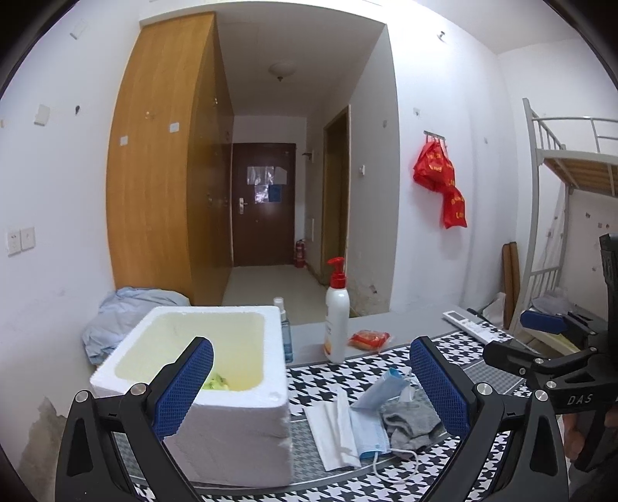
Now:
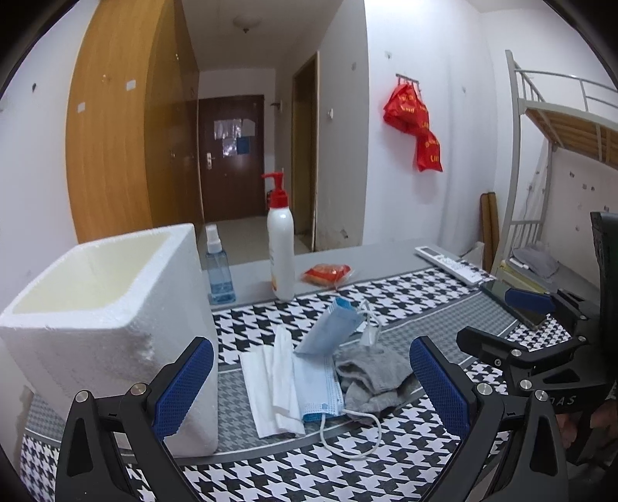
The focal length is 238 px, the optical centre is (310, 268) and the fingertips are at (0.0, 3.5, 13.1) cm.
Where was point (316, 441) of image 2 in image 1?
[369, 472]
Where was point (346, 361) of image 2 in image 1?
[392, 414]
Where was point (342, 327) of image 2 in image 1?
[392, 390]
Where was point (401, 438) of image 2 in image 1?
[430, 468]
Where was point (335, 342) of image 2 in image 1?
[384, 400]
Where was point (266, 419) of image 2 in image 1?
[332, 457]
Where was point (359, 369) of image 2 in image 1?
[401, 420]
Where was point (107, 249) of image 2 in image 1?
[195, 318]
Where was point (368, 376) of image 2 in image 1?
[408, 424]
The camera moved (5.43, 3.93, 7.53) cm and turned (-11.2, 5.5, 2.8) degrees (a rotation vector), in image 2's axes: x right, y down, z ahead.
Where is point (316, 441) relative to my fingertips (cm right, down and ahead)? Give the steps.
Same point in image 1: (369, 472)
Lens distortion: too large to triangulate
Estimated depth ≈ 17.5 cm
Right of the camera ≈ 0.5 cm
Down from the camera ≈ 15.8 cm
Offset = (right, down, depth) − fingertips = (0.5, 15.8, 17.5) − (0.0, 3.5, 13.1) = (0.5, 12.3, 4.4) cm
Between the fingers? no
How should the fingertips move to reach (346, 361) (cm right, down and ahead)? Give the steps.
Same point in image 1: (392, 414)
Lens distortion: too large to triangulate
Estimated depth ≈ 22.9 cm
Right of the camera ≈ 3.7 cm
Down from the camera ≈ 9.5 cm
Offset = (right, down, depth) − fingertips = (3.7, 9.5, 22.9) − (0.0, 3.5, 13.1) = (3.7, 6.0, 9.8) cm
Between the fingers? no
